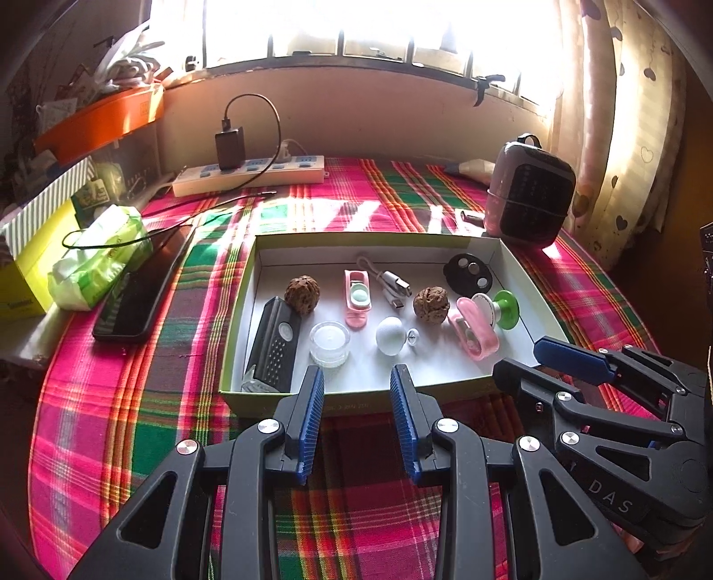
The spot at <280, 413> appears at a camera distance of 8.7cm.
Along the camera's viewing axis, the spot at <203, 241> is 27.0cm out.
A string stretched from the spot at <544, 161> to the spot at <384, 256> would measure 22.8cm.
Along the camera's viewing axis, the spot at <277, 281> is 23.2cm out.
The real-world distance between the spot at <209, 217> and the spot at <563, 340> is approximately 40.3cm.
